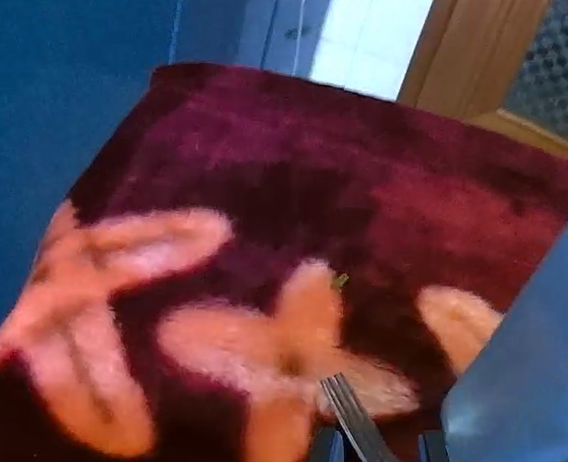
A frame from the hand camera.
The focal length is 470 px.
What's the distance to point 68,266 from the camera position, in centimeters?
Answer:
Maybe 18.8 centimeters.
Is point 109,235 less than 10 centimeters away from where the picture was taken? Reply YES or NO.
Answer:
NO.
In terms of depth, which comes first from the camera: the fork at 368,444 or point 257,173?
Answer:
It looks like the fork at 368,444 is nearer.
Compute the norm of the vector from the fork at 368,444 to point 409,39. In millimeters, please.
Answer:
Best guess: 1380 millimeters.
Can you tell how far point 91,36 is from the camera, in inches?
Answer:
Estimated at 21.9 inches.
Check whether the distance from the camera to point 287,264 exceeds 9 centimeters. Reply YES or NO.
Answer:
YES.
